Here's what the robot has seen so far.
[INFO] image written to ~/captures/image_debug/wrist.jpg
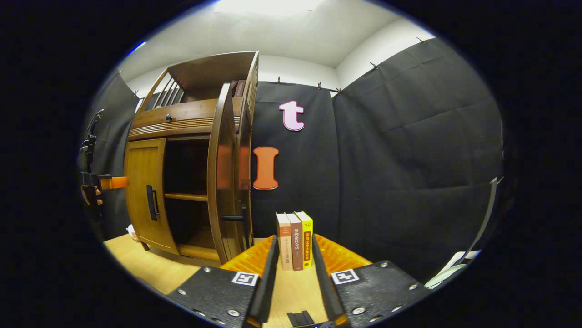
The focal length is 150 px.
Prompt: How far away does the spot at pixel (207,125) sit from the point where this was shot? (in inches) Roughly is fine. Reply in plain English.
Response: Around 15 inches.

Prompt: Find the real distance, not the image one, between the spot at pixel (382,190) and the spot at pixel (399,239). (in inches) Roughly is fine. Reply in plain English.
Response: That's roughly 13 inches.

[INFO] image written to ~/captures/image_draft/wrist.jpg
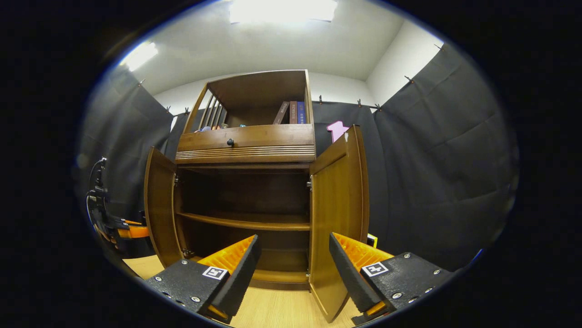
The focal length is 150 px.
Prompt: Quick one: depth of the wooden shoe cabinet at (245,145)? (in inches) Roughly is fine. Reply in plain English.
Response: I'd estimate 18 inches.

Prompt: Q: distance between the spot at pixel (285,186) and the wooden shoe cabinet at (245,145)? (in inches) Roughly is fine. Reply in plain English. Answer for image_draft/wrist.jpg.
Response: It comes to 17 inches.

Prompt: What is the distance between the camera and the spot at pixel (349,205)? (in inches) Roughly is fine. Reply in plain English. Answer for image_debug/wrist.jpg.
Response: Around 38 inches.

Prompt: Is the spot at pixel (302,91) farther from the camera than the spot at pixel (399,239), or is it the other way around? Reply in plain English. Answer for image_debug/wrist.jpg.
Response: The spot at pixel (302,91) is more distant.

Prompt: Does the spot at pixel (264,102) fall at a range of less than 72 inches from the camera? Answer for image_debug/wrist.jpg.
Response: Yes

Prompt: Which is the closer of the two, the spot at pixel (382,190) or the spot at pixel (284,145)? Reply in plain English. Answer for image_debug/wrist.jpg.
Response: It's the spot at pixel (382,190).

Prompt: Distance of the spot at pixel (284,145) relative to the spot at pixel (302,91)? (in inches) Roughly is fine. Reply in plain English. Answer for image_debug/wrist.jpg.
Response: It's about 24 inches.

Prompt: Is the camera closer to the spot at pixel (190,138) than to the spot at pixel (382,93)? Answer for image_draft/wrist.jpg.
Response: Yes

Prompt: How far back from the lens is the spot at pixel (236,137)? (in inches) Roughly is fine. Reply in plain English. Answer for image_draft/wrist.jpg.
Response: About 19 inches.

